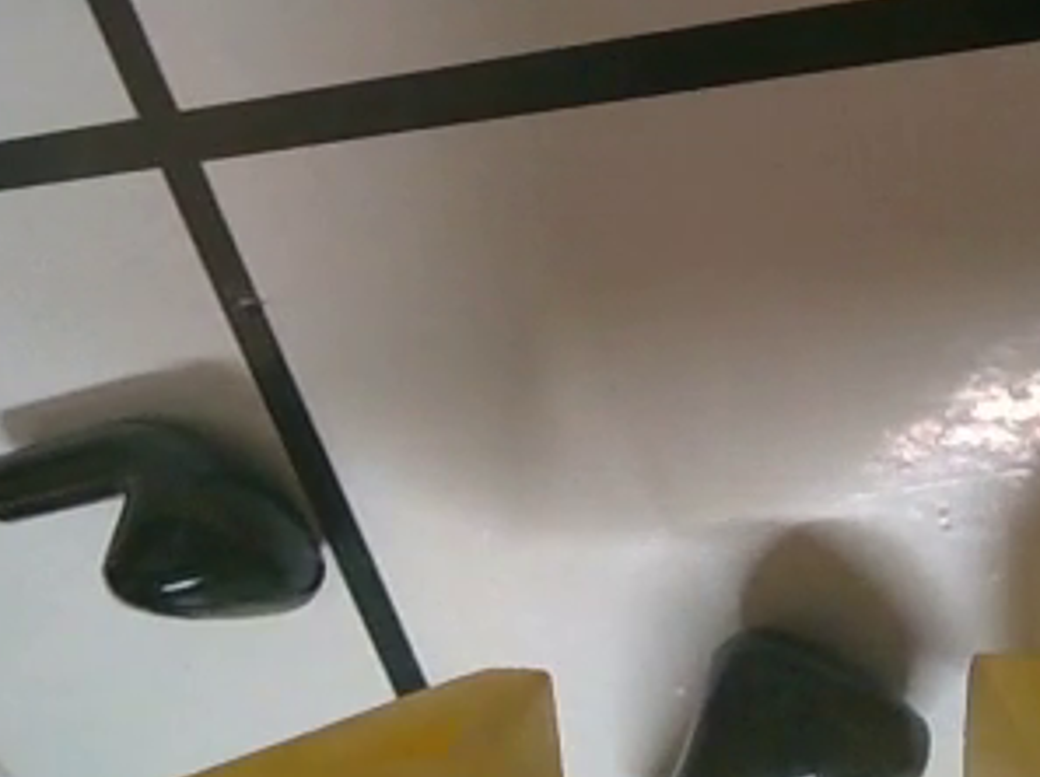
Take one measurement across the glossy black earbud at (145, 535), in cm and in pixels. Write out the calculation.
Real span ≈ 1.3 cm
Edges: (113, 586), (206, 442)
Apparent span = √((206 - 113)² + (586 - 442)²) = 171 px
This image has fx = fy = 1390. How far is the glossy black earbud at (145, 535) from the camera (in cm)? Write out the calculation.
Distance from the camera = focal length · real span / apparent span = 1390 · 1.3 / 171 = 10.6 cm
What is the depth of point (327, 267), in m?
0.101
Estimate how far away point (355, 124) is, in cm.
9.4
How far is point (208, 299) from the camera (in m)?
0.106
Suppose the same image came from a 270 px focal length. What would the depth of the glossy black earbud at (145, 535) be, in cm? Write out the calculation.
Distance from the camera = focal length · real span / apparent span = 270 · 1.3 / 171 = 2.1 cm
